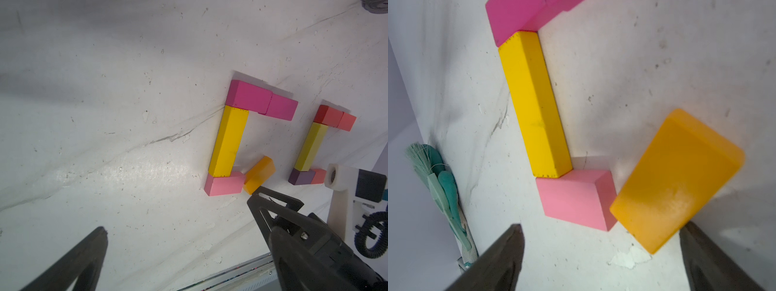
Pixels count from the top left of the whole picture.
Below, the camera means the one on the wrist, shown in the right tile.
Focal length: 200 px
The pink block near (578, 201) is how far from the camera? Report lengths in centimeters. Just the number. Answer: 12.4
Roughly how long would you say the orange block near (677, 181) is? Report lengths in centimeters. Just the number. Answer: 6.3
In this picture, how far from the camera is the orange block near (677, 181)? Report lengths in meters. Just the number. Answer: 0.082
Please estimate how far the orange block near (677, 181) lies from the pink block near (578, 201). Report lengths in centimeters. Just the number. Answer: 6.7
